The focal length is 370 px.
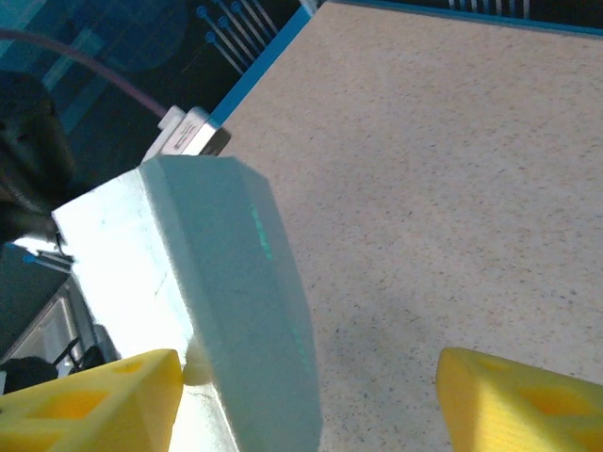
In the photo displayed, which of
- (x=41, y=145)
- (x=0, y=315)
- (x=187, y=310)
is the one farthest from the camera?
(x=0, y=315)

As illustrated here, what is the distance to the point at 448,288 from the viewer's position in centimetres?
36.4

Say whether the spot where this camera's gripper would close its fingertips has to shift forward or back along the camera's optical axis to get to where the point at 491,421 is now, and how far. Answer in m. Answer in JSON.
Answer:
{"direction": "back", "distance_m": 0.025}

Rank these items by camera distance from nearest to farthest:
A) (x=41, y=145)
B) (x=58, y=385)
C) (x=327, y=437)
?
(x=58, y=385)
(x=41, y=145)
(x=327, y=437)

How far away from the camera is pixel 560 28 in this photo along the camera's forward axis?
0.427 metres

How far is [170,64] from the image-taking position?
2.183ft

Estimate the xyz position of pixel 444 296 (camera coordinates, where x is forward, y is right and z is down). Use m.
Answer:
(0.364, 0.140, 0.066)

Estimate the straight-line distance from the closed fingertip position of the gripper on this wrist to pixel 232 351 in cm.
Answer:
2.4

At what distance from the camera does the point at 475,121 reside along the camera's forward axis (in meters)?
0.426

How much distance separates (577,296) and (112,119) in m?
0.715

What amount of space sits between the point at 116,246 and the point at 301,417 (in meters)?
0.083

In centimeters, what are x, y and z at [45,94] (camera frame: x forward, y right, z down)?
(21.9, -15.4, -8.1)

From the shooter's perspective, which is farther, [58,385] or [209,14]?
[209,14]

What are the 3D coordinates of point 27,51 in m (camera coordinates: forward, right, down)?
(0.542, -0.408, -0.265)

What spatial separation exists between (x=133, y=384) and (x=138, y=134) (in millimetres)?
713

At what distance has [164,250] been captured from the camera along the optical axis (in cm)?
9.9

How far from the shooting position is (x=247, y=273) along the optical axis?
0.120 metres

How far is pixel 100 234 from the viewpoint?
108mm

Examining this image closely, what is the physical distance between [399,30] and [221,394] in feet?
1.961

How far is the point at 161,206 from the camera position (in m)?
0.098

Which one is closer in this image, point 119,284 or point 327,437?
point 119,284

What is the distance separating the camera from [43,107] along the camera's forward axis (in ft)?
0.701

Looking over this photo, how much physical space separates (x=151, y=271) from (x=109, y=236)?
17mm

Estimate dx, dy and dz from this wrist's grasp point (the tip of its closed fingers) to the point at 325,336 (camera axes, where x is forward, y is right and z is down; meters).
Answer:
(0.317, 0.024, 0.084)

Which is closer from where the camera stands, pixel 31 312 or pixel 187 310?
pixel 187 310

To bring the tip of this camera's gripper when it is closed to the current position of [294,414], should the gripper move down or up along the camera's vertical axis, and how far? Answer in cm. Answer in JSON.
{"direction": "down", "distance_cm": 2.8}

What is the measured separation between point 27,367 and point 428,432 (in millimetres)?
474
